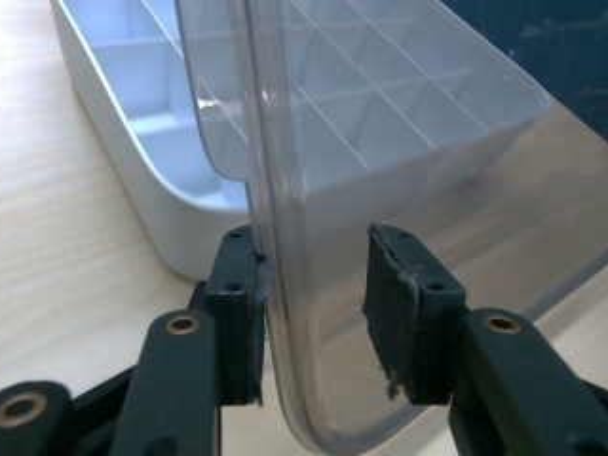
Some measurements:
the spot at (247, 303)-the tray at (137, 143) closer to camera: the spot at (247, 303)
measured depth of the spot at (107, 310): 8.2 in
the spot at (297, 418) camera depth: 4.0 in
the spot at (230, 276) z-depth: 3.1 in
